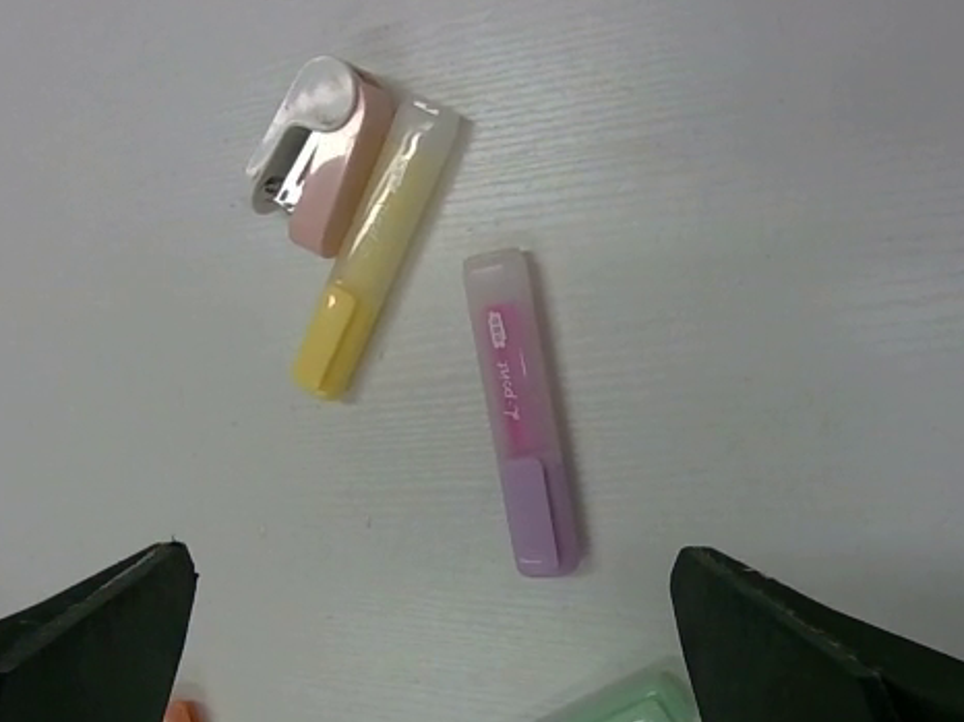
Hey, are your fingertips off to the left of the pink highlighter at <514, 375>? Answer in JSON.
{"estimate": true}
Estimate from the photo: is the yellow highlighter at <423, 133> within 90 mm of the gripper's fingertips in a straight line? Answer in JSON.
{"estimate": false}
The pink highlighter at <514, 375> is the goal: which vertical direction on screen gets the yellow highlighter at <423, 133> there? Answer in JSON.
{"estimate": "down"}
